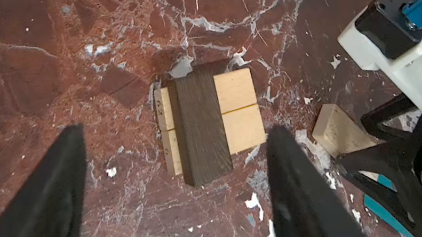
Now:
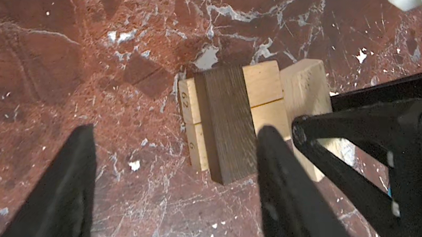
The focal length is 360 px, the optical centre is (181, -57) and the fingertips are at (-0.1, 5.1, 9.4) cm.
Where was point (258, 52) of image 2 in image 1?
[232, 61]
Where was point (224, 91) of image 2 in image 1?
[195, 98]
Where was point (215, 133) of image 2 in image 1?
[187, 138]
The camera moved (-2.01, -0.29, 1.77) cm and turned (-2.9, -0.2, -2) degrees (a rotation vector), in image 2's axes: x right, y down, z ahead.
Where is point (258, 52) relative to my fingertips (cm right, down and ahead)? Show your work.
Same point in image 1: (232, 61)
Lens distortion: small
Without the rotation = (232, 61) rotated by (2.9, 0.2, 2) degrees = (229, 43)
Parallax in x = 229 - 258 = -29 px
Pixels from centre = 229 - 181 = 48 px
Depth = (focal length · move right - pixels from centre · move ahead) / parallax = (360 · (-2.01) - 48 · 1.77) / (-29) = (-723.6 - 84.96) / (-29) = -808.56 / (-29) = 27.9 cm
Right of the camera ≈ 6.0 cm
Down from the camera ≈ 7.9 cm
From the fingertips = (right, down, depth) - fingertips = (6.0, 7.9, 27.9) - (-0.1, 5.1, 9.4) = (6.1, 2.8, 18.5) cm
Would the fingertips close on that exact spot? no
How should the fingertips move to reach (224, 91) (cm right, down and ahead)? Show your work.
Same point in image 1: (195, 98)
Lens distortion: small
Without the rotation = (195, 98) rotated by (2.9, 0.2, 2) degrees = (191, 77)
Parallax in x = 191 - 224 = -33 px
Pixels from centre = 191 - 181 = 10 px
Depth = (focal length · move right - pixels from centre · move ahead) / parallax = (360 · (-2.01) - 10 · 1.77) / (-33) = (-723.6 - 17.7) / (-33) = -741.3 / (-33) = 22.5 cm
Right of the camera ≈ 2.7 cm
Down from the camera ≈ 8.7 cm
From the fingertips = (right, down, depth) - fingertips = (2.7, 8.7, 22.5) - (-0.1, 5.1, 9.4) = (2.8, 3.6, 13.1) cm
Would the fingertips close on that exact spot? no
